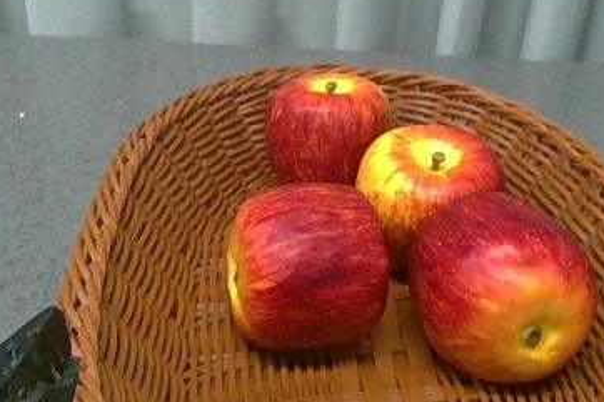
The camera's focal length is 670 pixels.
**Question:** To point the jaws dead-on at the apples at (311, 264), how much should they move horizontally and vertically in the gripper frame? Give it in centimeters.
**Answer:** Right by 0.4 cm / down by 8.4 cm.

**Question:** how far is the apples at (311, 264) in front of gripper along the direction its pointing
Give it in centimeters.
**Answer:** 12.2 cm.

